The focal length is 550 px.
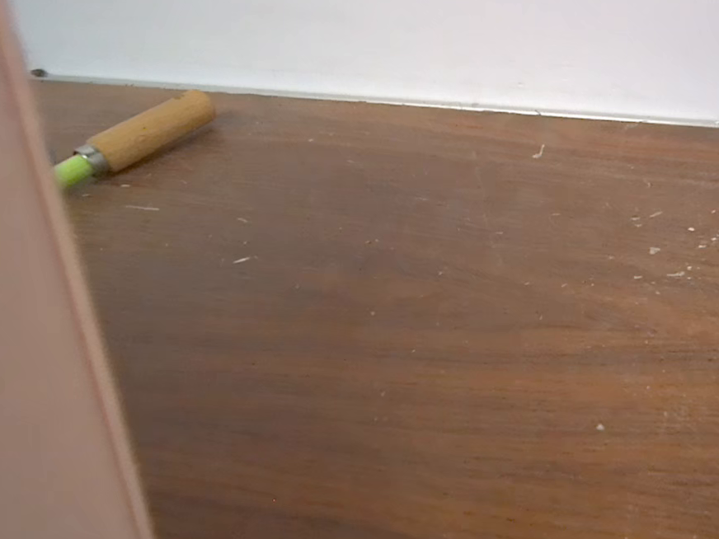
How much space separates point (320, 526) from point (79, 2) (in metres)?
0.505

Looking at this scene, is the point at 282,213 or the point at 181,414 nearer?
the point at 181,414

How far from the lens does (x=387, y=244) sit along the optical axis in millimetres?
341

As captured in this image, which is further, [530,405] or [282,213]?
[282,213]

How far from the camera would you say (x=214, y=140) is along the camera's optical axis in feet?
1.591

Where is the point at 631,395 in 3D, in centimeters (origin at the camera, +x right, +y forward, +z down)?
(11.9, 22.4, 5.3)

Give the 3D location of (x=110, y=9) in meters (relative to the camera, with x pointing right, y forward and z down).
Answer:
(-0.196, 0.554, -0.205)

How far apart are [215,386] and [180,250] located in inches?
4.53

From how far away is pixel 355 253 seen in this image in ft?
1.114

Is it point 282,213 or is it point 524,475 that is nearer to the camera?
point 524,475

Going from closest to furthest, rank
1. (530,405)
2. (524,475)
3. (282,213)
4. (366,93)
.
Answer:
(524,475)
(530,405)
(282,213)
(366,93)

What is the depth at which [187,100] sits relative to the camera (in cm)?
48.4

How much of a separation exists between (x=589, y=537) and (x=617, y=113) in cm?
35.2

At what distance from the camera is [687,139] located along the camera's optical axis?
38.7 cm

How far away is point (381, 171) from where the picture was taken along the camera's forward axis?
1.355 feet

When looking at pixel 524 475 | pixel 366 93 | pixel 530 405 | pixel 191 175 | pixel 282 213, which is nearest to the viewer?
pixel 524 475

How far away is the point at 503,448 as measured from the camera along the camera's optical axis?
0.717 ft

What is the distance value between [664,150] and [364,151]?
231 mm

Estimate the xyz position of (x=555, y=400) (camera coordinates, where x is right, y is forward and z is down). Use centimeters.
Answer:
(8.5, 23.0, 5.4)

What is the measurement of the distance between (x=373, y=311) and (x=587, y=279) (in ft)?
0.382

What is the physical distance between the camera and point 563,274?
292 millimetres

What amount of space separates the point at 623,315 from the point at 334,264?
0.537ft

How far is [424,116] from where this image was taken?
18.59 inches
